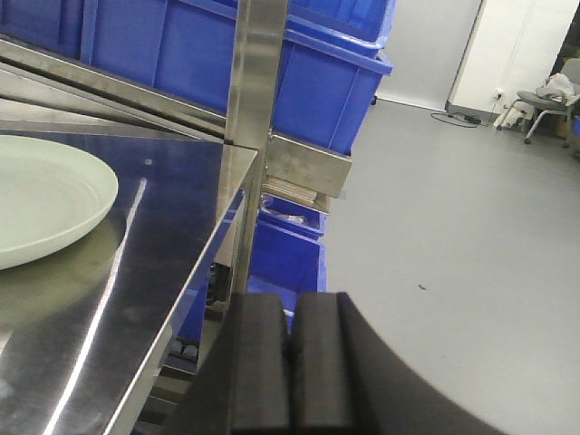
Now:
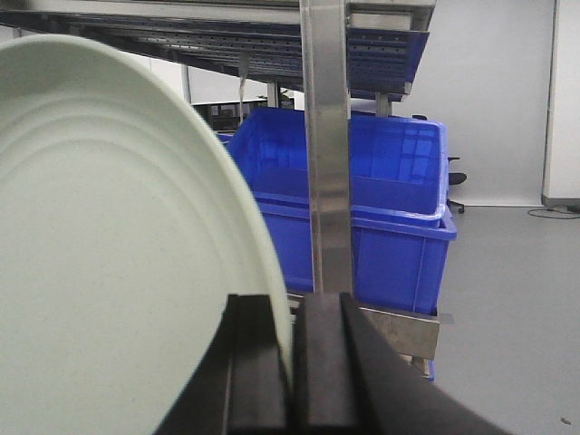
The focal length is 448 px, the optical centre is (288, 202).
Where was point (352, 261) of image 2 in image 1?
[277, 75]
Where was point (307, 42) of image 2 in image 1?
out of view
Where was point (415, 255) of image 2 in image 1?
[344, 86]
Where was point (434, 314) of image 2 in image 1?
[348, 154]
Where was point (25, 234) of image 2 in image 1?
out of view
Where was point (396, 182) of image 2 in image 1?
[333, 19]
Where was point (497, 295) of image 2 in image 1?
[388, 181]
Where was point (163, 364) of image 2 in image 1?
out of view
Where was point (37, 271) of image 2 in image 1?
out of view
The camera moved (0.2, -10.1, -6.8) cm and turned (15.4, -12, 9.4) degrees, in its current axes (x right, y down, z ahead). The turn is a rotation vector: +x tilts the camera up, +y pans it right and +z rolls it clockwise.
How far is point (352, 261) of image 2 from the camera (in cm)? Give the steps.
Match in image 1: (277, 75)
Lens distortion: small
Corrected for the turn = (277, 75) rotated by (-15.4, 12, -9.4) degrees = (360, 193)
Shift in y = 193 − 261 = -68 px
Pixels from centre = 193 − 202 = -9 px
Depth = (focal length × move down − pixels from centre × move ahead) / shift = (448 × (-10.1) − (-9) × (-6.8)) / (-68) = (-4524.8 − 61.2) / (-68) = -4586 / (-68) = 67.4 cm
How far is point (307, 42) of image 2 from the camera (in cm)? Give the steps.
Match in image 1: out of view, so can't triangulate
Depth by eye ≈ 60.8 cm
